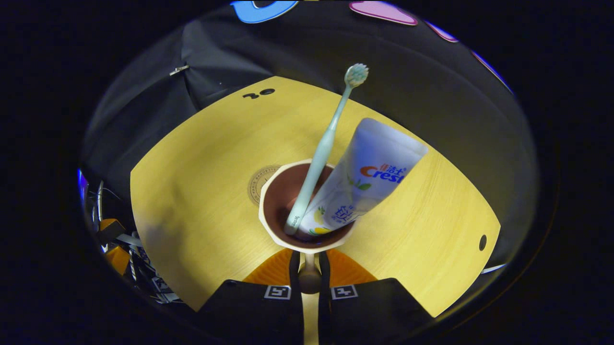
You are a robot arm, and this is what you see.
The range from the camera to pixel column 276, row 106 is 16 in.
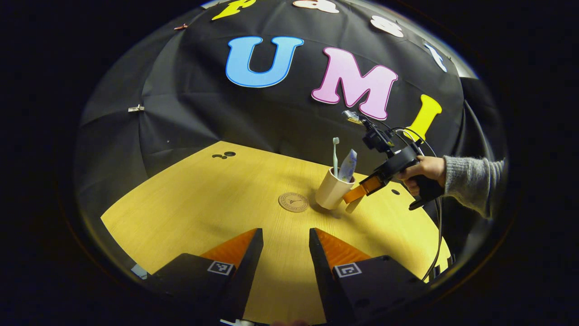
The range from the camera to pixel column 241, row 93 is 21 in.
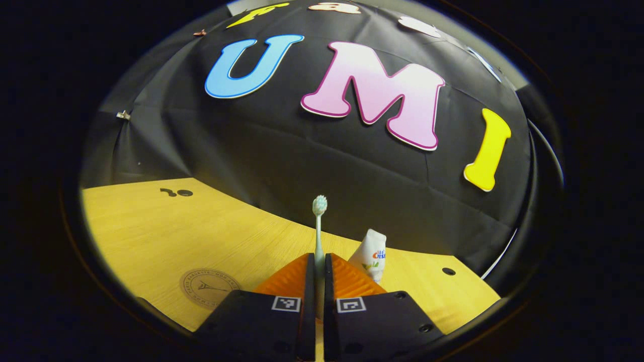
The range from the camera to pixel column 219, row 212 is 14 in.
